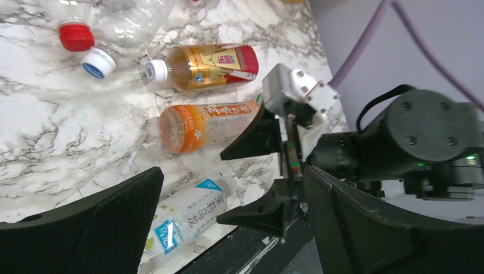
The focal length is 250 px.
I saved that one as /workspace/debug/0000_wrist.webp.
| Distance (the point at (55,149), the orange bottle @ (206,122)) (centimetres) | 17 |
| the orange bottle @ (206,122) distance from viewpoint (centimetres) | 33 |
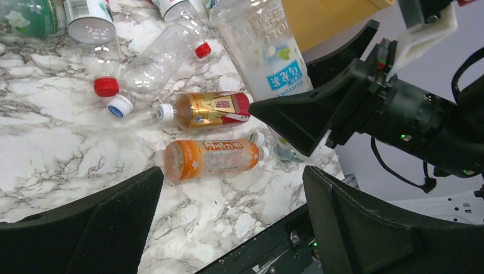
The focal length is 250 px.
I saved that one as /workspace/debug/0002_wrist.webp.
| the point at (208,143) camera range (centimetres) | 43 |
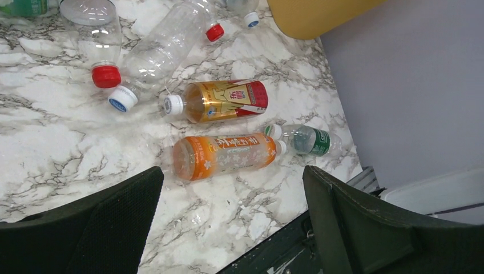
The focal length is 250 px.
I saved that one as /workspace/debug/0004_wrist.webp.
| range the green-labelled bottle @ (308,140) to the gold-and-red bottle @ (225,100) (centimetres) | 23 |
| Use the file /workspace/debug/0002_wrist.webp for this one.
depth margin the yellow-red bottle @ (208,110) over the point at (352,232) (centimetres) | 35 |
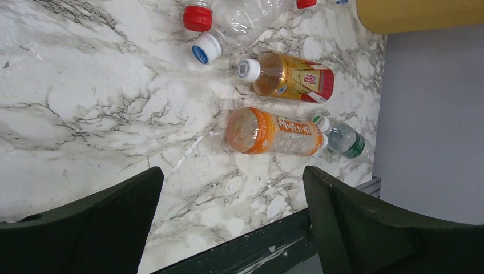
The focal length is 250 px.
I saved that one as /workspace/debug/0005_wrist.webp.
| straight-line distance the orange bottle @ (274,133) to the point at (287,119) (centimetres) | 5 |
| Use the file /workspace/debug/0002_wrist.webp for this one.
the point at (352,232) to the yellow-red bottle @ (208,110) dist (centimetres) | 37 |
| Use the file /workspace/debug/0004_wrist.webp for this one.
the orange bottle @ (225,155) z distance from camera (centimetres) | 37 |
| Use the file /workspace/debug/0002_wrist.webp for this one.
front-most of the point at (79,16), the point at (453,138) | point at (453,138) |
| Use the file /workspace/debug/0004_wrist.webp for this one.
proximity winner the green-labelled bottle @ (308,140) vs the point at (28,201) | point at (28,201) |
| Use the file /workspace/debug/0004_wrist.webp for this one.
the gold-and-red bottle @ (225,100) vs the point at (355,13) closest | gold-and-red bottle @ (225,100) |
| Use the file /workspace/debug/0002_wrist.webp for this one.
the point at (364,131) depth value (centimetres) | 22 |
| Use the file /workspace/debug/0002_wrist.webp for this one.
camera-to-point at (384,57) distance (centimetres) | 19 |
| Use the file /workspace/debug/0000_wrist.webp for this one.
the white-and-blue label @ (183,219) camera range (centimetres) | 29 |
